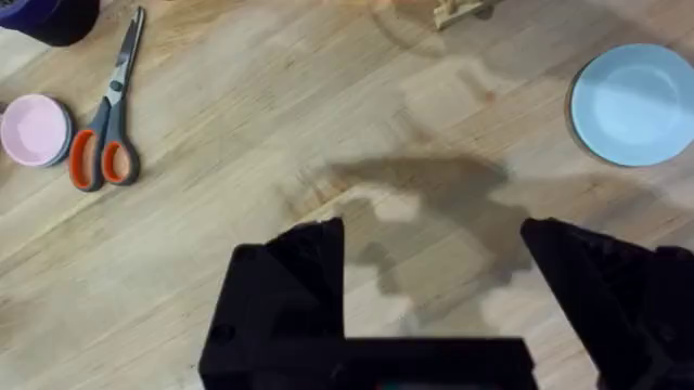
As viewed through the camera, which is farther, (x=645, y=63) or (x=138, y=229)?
(x=138, y=229)

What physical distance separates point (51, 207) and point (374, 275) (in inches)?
14.69

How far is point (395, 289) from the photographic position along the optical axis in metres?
0.40

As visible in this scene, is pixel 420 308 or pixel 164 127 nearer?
pixel 420 308

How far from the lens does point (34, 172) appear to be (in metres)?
0.45

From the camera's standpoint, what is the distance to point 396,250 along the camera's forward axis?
1.311 feet

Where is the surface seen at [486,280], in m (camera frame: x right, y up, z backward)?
(0.140, -0.080, -0.388)

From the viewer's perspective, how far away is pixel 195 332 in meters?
0.42

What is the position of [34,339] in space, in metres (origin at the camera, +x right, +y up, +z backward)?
(-0.352, -0.160, -0.448)

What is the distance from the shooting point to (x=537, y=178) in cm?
38.4

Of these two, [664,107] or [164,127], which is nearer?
[664,107]

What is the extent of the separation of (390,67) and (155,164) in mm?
274

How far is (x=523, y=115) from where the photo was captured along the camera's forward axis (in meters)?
0.39

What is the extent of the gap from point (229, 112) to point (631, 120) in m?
0.40

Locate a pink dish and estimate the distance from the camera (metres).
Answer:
(35, 129), 0.440 metres

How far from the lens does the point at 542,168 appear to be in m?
0.38

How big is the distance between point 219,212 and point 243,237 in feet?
0.12

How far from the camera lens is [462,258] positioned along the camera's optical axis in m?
0.39
